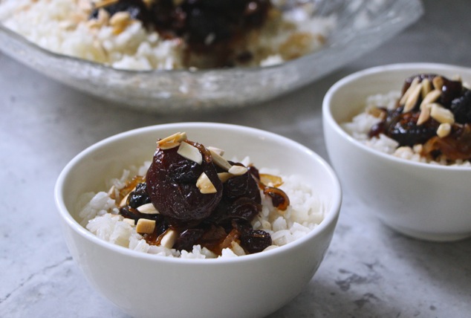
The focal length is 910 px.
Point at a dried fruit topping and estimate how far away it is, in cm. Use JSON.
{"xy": [200, 199], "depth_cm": 37.1}
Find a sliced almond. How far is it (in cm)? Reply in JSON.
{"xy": [171, 140], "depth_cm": 38.1}
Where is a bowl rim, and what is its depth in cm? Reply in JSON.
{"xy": [174, 260], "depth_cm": 34.4}
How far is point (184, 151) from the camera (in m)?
0.377
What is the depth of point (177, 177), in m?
0.376
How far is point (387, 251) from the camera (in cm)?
45.6
